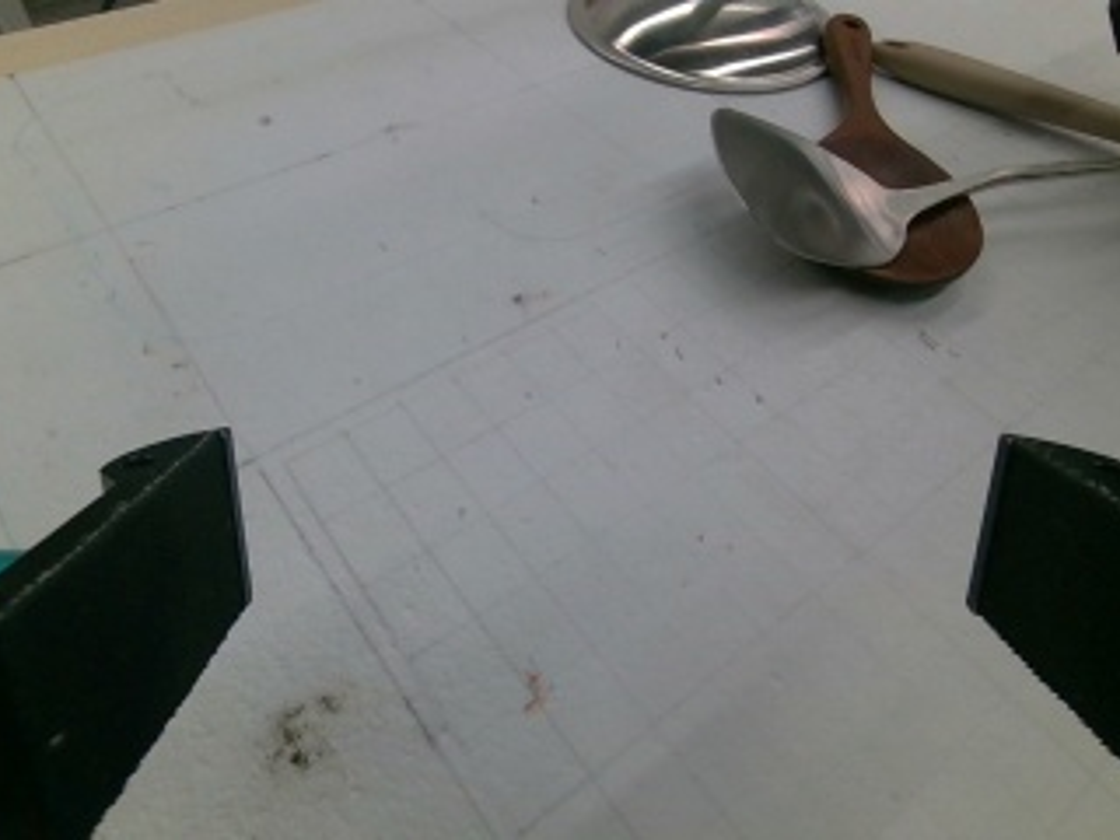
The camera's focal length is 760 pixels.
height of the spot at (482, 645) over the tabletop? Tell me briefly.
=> It's 0.0 centimetres up.
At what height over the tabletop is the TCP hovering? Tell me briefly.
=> The tips are 9.3 centimetres up.
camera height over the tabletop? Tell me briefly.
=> The camera is at 18.7 centimetres.
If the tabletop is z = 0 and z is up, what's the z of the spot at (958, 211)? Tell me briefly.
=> Its height is 1.5 centimetres.
